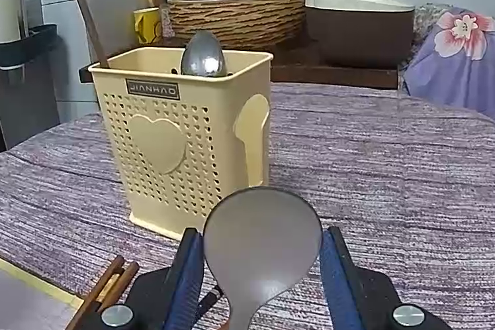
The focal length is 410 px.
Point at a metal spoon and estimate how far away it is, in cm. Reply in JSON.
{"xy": [203, 55], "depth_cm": 31.8}
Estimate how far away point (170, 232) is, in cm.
35.4
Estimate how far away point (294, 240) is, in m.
0.12
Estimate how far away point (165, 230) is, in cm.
35.7
